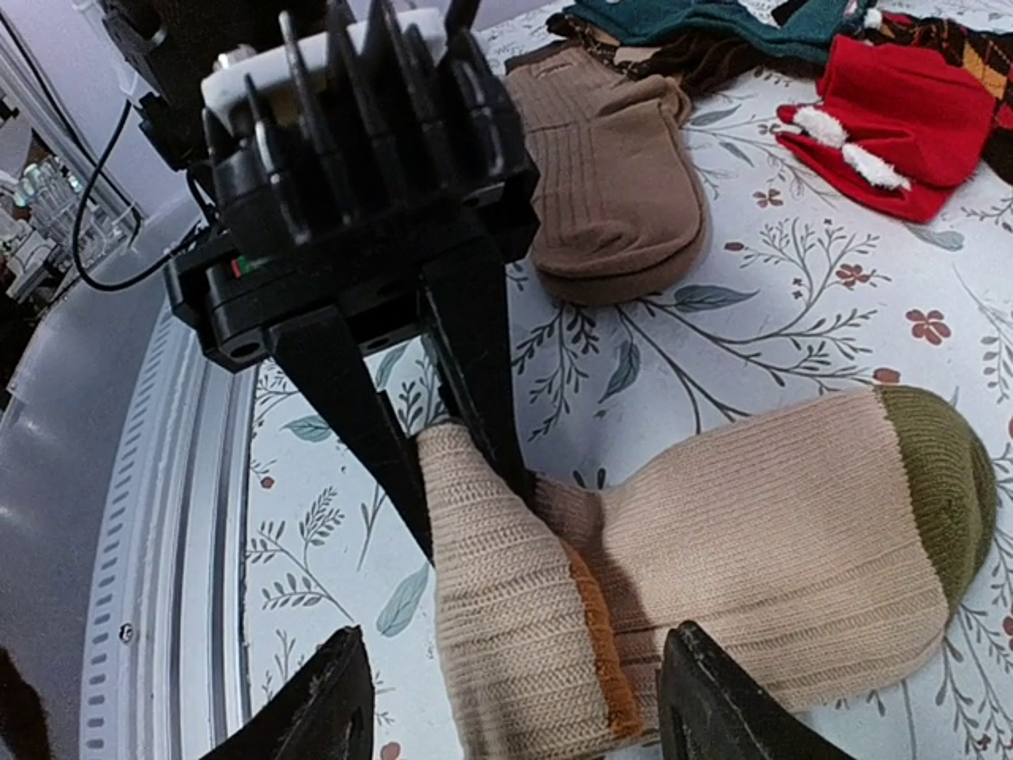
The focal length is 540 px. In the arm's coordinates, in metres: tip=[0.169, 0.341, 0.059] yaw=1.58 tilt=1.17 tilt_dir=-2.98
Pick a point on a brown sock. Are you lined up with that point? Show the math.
Brown sock: at (621, 205)
Spot straight below the gripper: (532, 659)
Offset right in the image ≈ 0.041 m
Offset up in the image ≈ 0.185 m
Image right, in the arm's axes = (cos(yaw), sin(yaw)) = (cos(1.58), sin(1.58)) = (-0.009, 1.000)
Image up, in the arm's axes = (-sin(yaw), cos(yaw)) = (-1.000, -0.009)
Move = offset right × image right + offset up × image up = 0.041 × (-0.009, 1.000) + 0.185 × (-1.000, -0.009) = (-0.185, 0.039) m
Goal = tip + move = (0.169, 0.341) + (-0.185, 0.039) = (-0.016, 0.380) m
Length of the move = √((-0.185)² + 0.039²) = 0.189 m
Lined up (within 0.02 m)? 0.189 ≥ 0.02, so no
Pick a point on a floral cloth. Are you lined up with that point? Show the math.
Floral cloth: at (817, 296)
Spot straight below the gripper: (532, 659)
Offset right in the image ≈ 0.102 m
Offset up in the image ≈ 0.112 m
Image right, in the arm's axes = (cos(yaw), sin(yaw)) = (cos(1.58), sin(1.58)) = (-0.009, 1.000)
Image up, in the arm's axes = (-sin(yaw), cos(yaw)) = (-1.000, -0.009)
Move = offset right × image right + offset up × image up = 0.102 × (-0.009, 1.000) + 0.112 × (-1.000, -0.009) = (-0.113, 0.101) m
Goal = tip + move = (0.169, 0.341) + (-0.113, 0.101) = (0.056, 0.442) m
Length of the move = √((-0.113)² + 0.101²) = 0.152 m
Lined up (within 0.02 m)? 0.152 ≥ 0.02, so no
